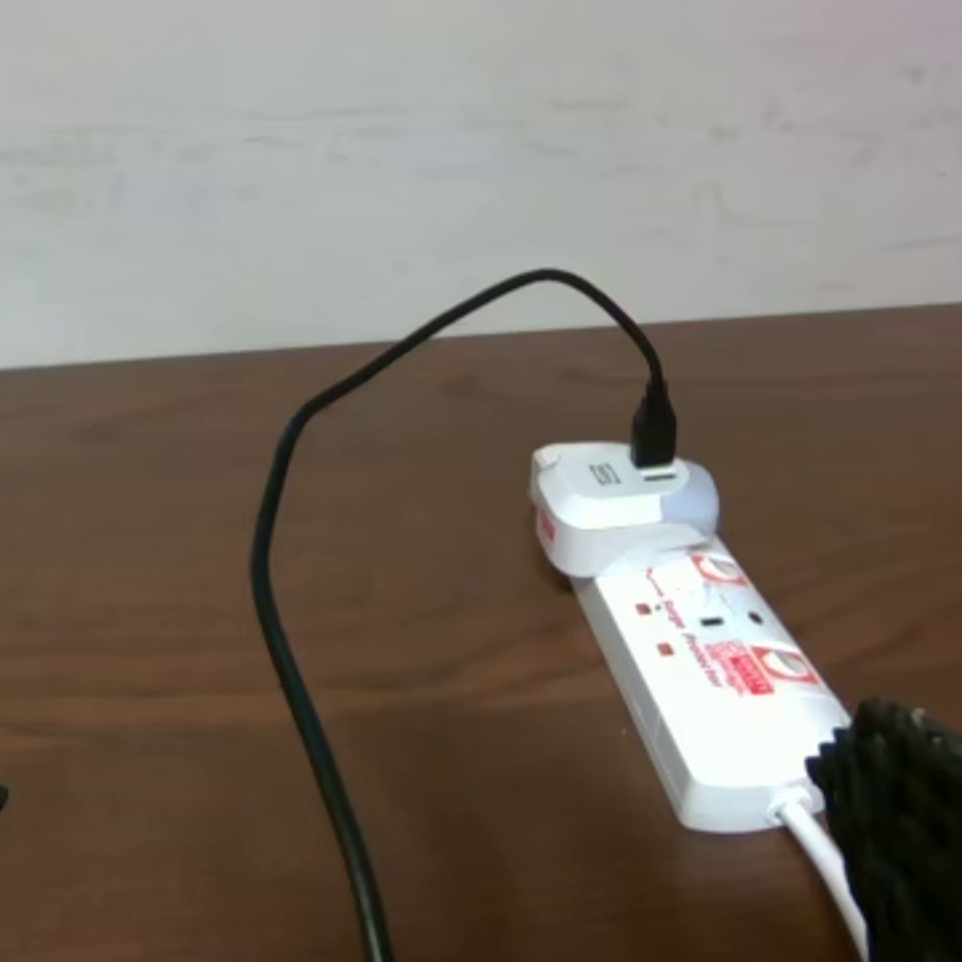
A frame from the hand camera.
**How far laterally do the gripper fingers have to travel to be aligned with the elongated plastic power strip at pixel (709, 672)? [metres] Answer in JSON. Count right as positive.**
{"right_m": 0.111}

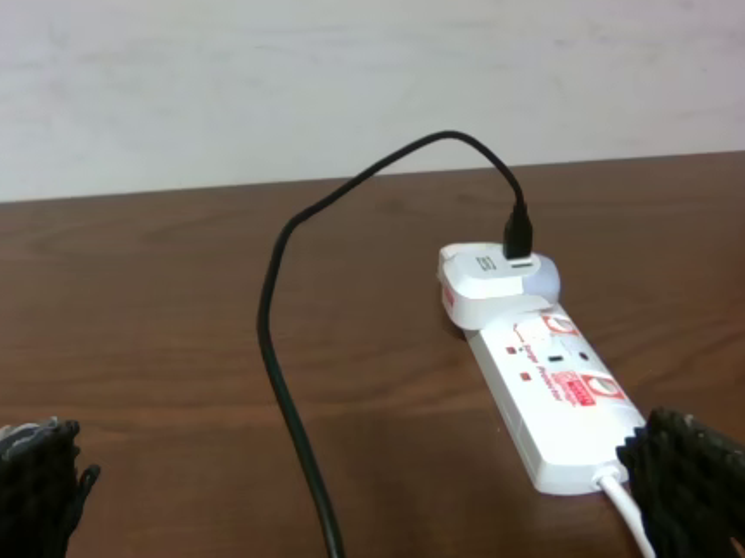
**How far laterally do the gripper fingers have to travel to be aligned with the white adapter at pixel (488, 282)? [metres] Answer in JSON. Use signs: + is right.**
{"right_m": 0.088}

